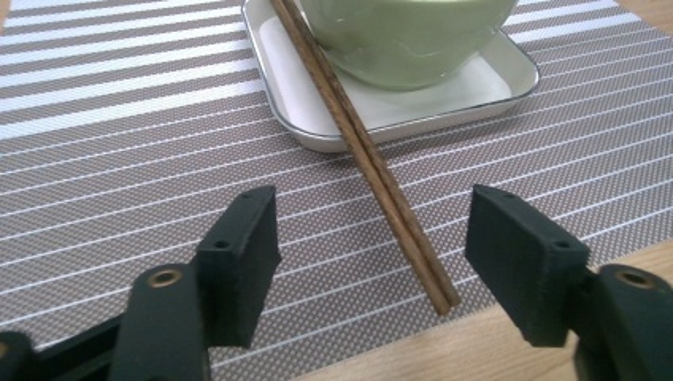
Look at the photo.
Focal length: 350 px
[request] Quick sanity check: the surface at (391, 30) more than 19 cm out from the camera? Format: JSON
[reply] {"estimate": false}
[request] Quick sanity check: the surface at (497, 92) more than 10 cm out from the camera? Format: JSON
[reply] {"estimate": true}
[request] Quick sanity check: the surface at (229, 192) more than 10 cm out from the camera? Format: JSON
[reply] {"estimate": true}
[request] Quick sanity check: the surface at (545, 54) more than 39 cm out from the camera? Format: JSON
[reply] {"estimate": false}
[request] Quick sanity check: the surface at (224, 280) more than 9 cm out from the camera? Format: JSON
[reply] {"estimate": false}
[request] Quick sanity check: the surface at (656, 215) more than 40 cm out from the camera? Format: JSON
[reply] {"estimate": false}
